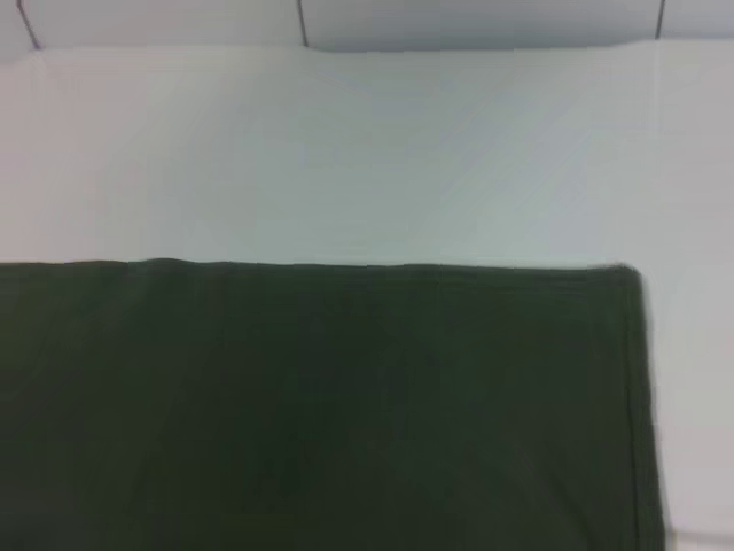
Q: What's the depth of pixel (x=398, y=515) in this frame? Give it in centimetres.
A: The depth is 33.1 centimeters.
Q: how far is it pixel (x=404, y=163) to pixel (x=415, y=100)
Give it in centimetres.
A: 11.8 centimeters or so.
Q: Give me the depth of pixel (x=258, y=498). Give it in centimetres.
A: Roughly 35.0 centimeters.
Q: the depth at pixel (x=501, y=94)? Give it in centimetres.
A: It's roughly 66.2 centimeters from the lens.
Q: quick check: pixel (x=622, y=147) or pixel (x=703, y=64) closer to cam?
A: Pixel (x=622, y=147) is closest.
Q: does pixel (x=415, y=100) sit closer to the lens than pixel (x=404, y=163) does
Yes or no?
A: No
